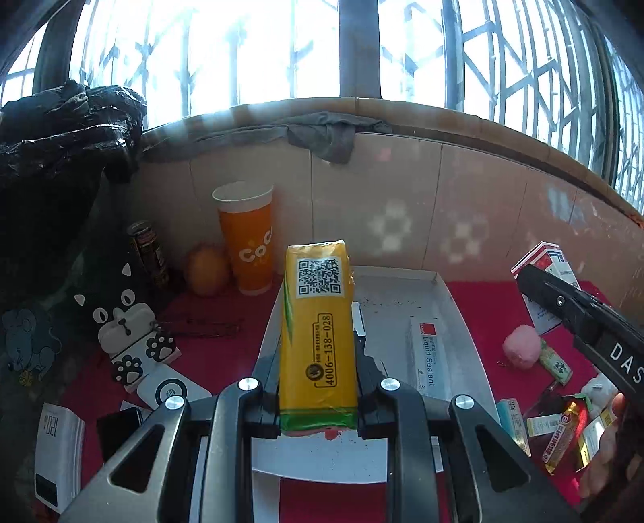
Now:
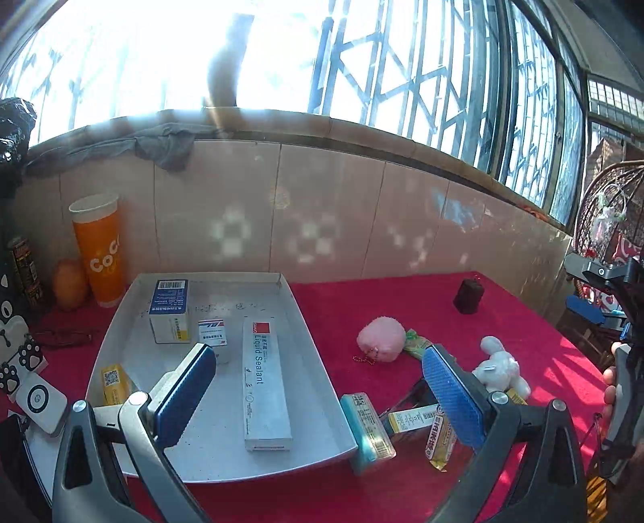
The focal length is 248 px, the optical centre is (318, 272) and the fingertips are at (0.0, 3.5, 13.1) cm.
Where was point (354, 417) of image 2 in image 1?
[508, 421]
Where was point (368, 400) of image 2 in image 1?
[517, 405]
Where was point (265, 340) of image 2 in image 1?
[433, 342]
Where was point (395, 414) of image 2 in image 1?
[531, 419]
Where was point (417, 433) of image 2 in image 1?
[542, 438]
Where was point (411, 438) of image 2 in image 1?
[536, 442]
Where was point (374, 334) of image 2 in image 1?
[518, 343]
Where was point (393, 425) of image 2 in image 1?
[529, 429]
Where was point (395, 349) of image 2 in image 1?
[534, 358]
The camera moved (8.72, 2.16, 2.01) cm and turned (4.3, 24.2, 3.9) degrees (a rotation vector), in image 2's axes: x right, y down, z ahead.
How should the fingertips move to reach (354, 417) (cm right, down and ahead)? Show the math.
Same point in image 1: (508, 421)
Lens distortion: too large to triangulate
Estimated depth ≈ 18.9 cm
Right of the camera ≈ 3.2 cm
Down from the camera ≈ 12.8 cm
Offset = (right, down, depth) - fingertips = (3.2, 12.8, 18.9) - (0.0, 3.5, 13.1) = (3.2, 9.3, 5.8) cm
Would closing now pinch that exact spot? no
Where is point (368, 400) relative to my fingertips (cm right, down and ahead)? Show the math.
Same point in image 1: (517, 405)
Lens distortion: too large to triangulate
Estimated depth ≈ 20.9 cm
Right of the camera ≈ 4.7 cm
Down from the camera ≈ 12.1 cm
Offset = (right, down, depth) - fingertips = (4.7, 12.1, 20.9) - (0.0, 3.5, 13.1) = (4.7, 8.6, 7.8) cm
Would closing now pinch that exact spot? no
